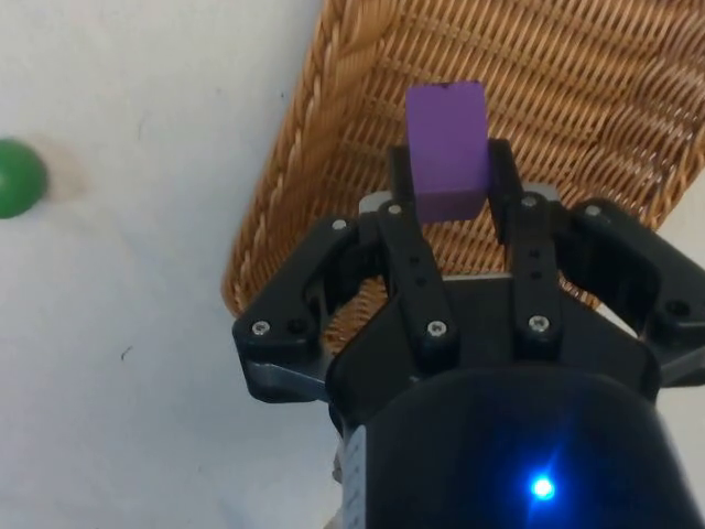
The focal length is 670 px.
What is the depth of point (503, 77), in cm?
34.5
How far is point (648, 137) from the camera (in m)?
0.343
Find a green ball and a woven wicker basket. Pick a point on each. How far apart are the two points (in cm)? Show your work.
Green ball: pixel (23, 170), depth ~ 36.7 cm
Woven wicker basket: pixel (593, 82), depth ~ 34.9 cm
Difference in the image plane ~ 30.6 cm
Depth difference = 36.7 - 34.9 = 1.8 cm
Distance = sqrt(difference in the image plane**2 + depth difference**2) = sqrt(30.6**2 + 1.8**2) = 30.7 cm
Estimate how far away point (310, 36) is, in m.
0.349
